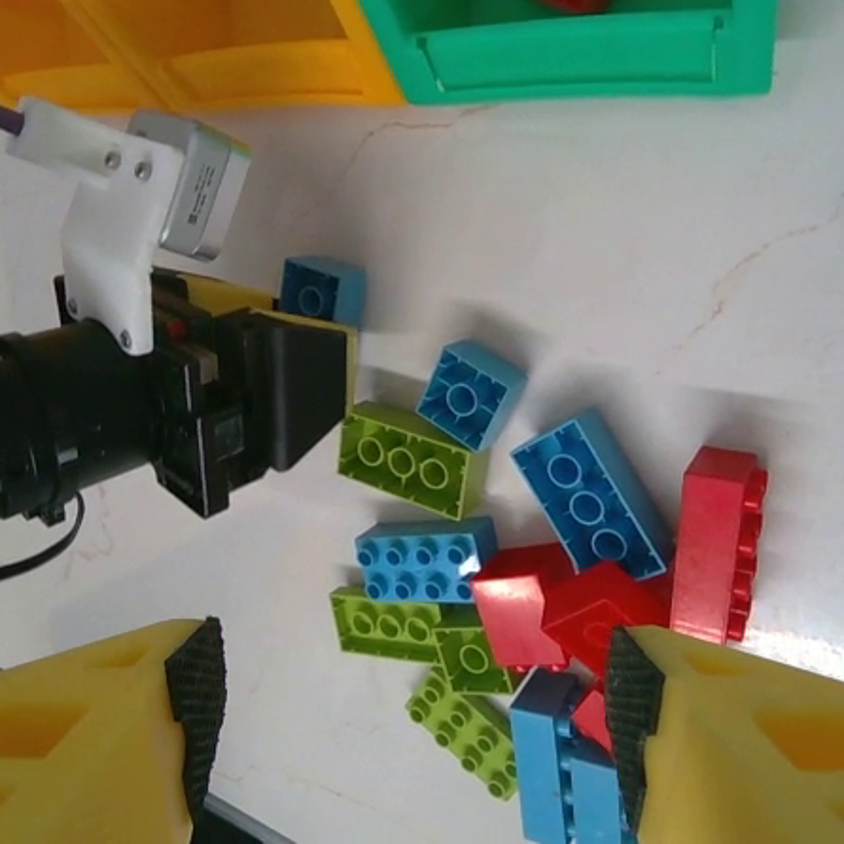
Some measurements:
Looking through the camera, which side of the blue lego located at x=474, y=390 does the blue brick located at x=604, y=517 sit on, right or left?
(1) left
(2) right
2
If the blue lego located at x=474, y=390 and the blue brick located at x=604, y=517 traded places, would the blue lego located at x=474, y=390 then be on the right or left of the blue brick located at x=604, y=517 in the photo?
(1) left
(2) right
2
